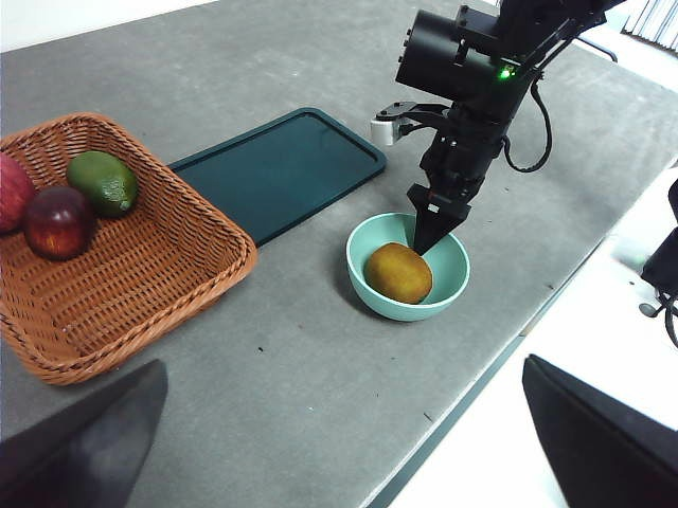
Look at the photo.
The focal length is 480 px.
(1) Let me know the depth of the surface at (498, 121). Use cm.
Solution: 41.5 cm
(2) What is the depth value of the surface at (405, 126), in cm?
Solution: 45.3 cm
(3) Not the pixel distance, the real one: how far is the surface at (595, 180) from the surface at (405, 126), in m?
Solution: 0.372 m
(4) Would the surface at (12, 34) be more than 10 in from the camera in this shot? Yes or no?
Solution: Yes
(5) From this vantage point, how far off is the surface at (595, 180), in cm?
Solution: 68.0 cm
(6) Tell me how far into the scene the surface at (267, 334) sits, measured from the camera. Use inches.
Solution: 17.6 in
